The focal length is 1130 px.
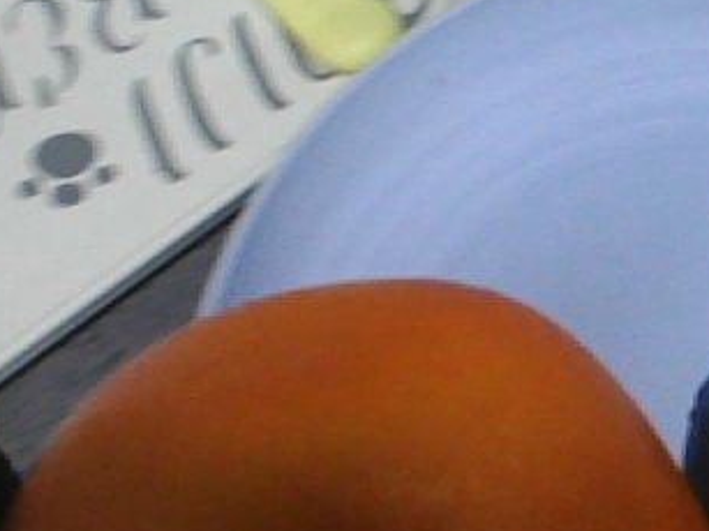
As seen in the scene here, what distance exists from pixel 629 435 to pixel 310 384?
2.8cm

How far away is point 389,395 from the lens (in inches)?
3.63

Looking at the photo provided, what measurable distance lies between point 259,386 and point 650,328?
0.501ft

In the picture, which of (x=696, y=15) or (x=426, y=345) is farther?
(x=696, y=15)

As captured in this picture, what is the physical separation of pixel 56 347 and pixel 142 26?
8.4 cm

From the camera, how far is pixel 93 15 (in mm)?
280

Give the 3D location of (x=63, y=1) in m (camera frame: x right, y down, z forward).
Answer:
(-0.072, -0.065, 0.282)

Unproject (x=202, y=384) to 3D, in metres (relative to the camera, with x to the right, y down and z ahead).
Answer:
(-0.013, 0.010, 0.097)

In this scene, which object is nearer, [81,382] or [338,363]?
[338,363]

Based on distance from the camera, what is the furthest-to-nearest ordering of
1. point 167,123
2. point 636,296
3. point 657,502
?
point 167,123, point 636,296, point 657,502

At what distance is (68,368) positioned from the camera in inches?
9.47

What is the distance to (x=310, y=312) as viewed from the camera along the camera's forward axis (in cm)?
10.4

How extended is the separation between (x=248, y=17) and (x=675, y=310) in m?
0.125

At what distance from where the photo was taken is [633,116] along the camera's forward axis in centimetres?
25.3

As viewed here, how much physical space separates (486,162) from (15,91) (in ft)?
0.370

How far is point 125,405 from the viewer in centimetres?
9.9

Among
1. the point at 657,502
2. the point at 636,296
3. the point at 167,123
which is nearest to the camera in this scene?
the point at 657,502

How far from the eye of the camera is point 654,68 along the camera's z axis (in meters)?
0.255

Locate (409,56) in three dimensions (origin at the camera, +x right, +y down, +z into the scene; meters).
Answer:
(0.012, -0.044, 0.236)

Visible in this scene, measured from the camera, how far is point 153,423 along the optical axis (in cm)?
9.5

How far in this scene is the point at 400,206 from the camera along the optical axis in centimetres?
24.2

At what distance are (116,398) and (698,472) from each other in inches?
2.19
